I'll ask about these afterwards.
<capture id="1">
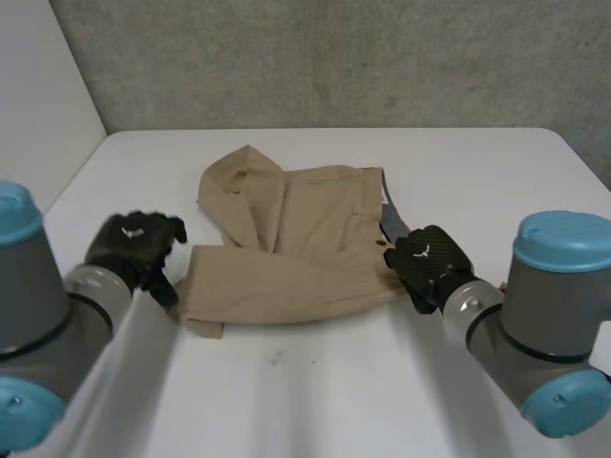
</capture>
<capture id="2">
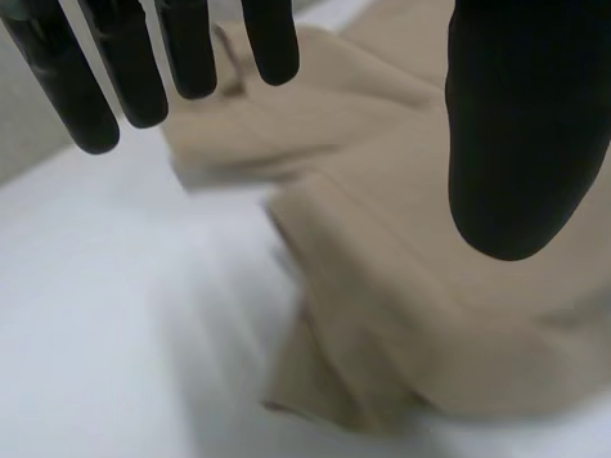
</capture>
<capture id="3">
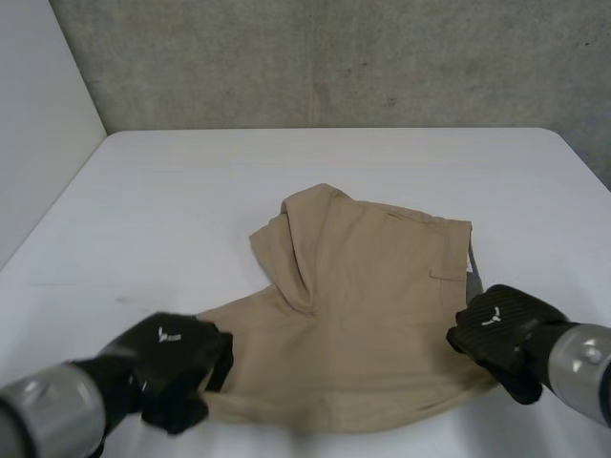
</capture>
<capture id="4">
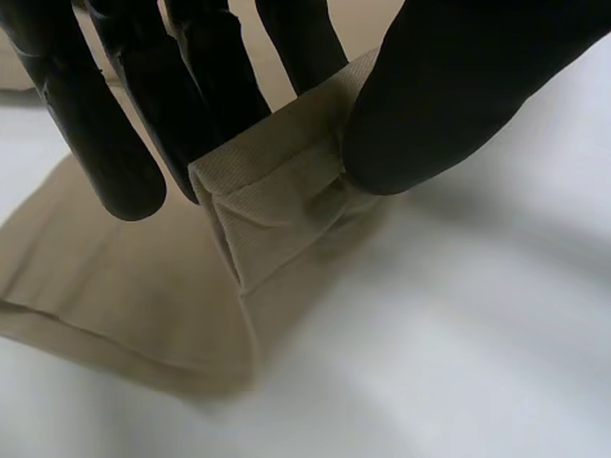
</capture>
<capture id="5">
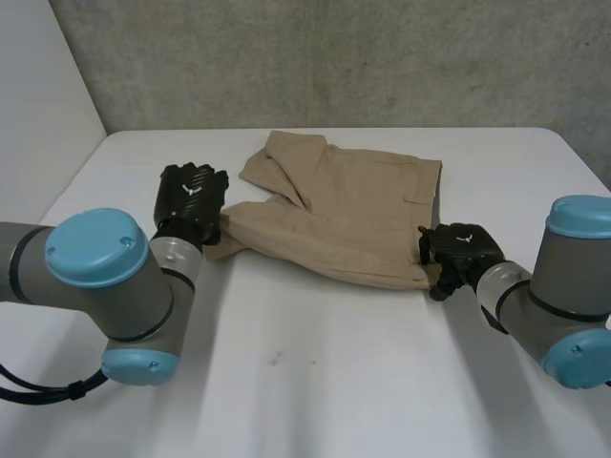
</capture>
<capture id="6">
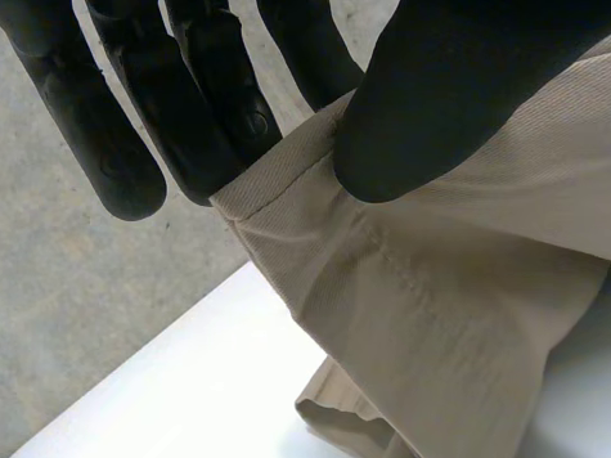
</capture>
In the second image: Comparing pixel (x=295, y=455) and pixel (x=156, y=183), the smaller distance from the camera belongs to pixel (x=295, y=455).
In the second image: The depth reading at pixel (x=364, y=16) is 58.8 cm.
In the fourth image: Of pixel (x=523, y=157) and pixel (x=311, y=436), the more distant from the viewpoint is pixel (x=523, y=157).
